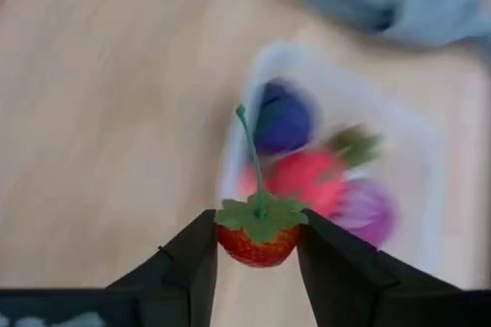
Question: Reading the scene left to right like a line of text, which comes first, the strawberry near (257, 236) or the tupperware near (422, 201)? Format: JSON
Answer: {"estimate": "the strawberry"}

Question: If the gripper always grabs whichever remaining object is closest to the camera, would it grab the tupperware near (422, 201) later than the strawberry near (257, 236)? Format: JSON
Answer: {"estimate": "yes"}

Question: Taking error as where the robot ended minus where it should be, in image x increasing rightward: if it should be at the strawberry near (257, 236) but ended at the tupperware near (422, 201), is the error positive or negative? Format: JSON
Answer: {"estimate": "positive"}

